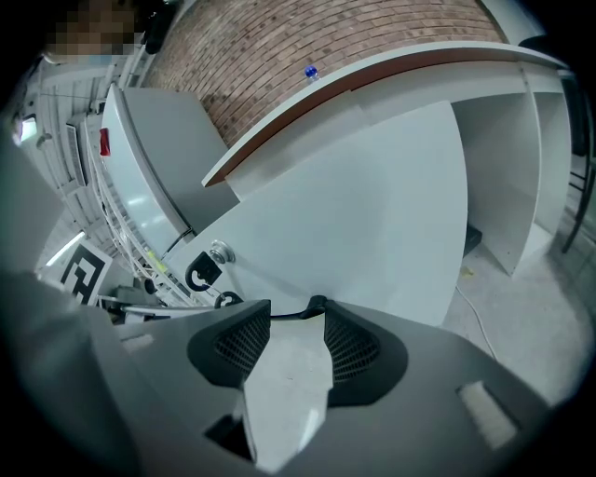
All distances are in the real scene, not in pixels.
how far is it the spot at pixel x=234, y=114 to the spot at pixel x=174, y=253 82.4 cm.
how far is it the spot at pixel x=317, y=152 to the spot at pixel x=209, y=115 98.4 cm.
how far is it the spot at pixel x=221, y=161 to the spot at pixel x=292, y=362 73.5 cm.
